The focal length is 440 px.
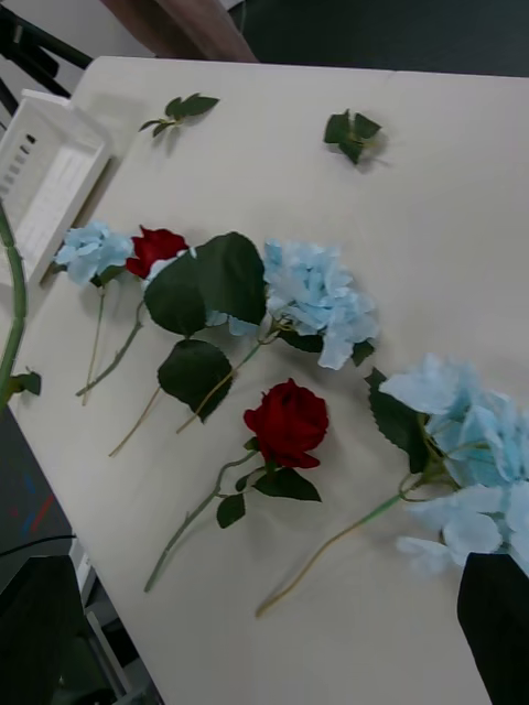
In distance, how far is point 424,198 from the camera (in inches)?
17.16

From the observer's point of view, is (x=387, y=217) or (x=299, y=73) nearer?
(x=387, y=217)

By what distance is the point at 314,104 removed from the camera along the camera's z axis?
56.6 cm

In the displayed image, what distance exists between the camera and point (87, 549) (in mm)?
584

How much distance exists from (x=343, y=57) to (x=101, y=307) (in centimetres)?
148.7

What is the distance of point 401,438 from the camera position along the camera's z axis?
33.7 centimetres

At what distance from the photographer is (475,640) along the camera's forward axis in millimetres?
92

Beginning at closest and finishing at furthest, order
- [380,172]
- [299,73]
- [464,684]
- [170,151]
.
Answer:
[464,684] → [380,172] → [299,73] → [170,151]

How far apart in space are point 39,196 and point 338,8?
1.485 meters

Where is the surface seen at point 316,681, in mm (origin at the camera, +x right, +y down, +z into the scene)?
(50, 284, 371)

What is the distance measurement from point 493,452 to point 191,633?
0.370 meters

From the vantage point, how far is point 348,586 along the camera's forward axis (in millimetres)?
377

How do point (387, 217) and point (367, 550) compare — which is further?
point (387, 217)

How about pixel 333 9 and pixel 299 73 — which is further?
pixel 333 9

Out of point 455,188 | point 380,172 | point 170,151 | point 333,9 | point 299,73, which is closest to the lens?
point 455,188

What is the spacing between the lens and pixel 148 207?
2.379ft

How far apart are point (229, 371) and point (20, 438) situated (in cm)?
208.5

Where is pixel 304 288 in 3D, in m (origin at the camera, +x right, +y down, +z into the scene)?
(0.040, -0.057, 0.376)

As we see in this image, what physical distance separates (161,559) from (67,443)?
27.2 cm

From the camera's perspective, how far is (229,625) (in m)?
0.432

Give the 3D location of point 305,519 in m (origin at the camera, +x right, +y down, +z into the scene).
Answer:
(0.045, 0.160, 0.417)

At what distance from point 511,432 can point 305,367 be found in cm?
22.2

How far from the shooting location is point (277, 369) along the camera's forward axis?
483 millimetres
